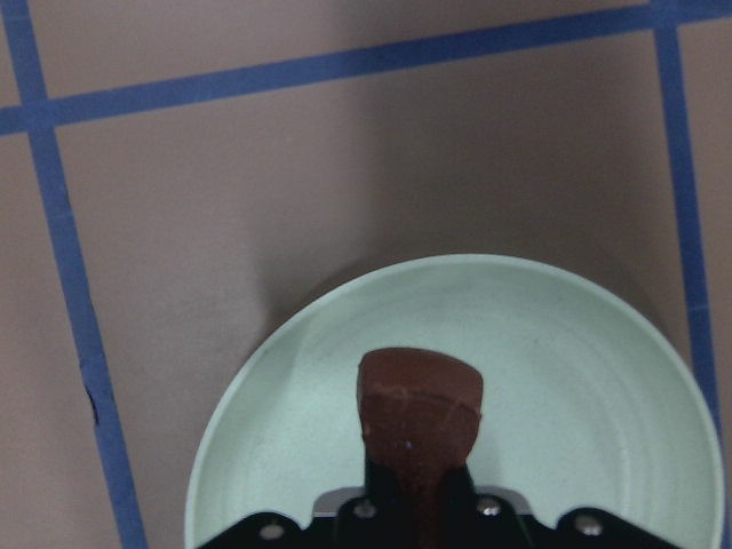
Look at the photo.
> Is the gap between the camera and the spot at pixel (396, 418) smaller than 0.07 meters?
no
> How far away does the spot at pixel (701, 167) sit from the point where this was shot (metres)?
0.212
> Report the depth value at the spot at pixel (319, 200). I need it in metres.
0.204
> Depth of the spot at pixel (451, 150) from the viewer (metres)?
0.205
> Determine the distance from the spot at pixel (539, 93) to the spot at pixel (319, 200). I need it in metres.
0.095
> How far back from the lens is the spot at pixel (305, 344) (metres)?
0.194
